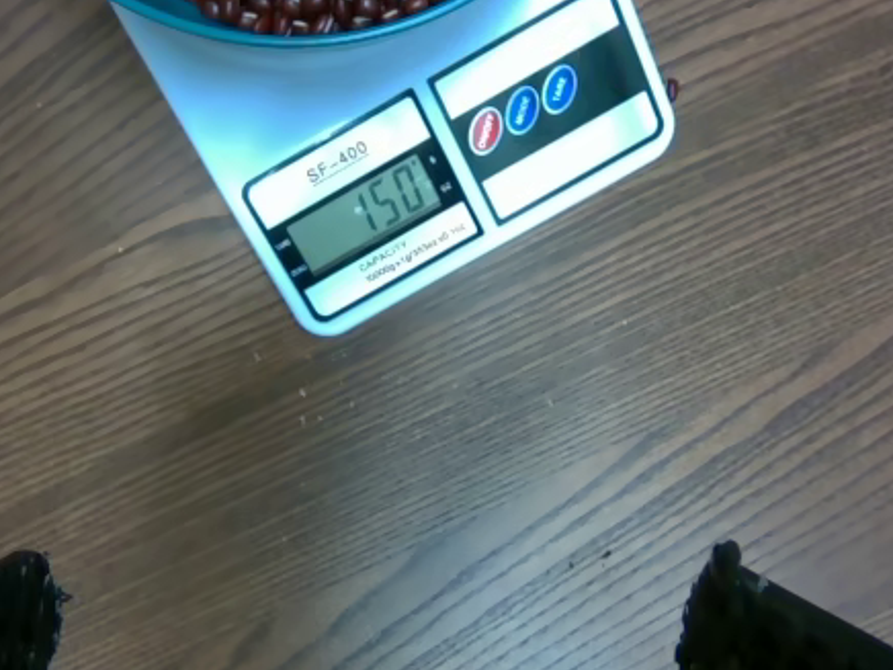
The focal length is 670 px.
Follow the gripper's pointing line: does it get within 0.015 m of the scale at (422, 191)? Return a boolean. false
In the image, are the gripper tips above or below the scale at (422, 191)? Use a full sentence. The gripper tips appear below the scale at (422, 191) in the image.
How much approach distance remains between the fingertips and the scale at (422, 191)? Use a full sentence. Looking down the gripper's axis, the fingertips are behind the scale at (422, 191) by 0.17 m.
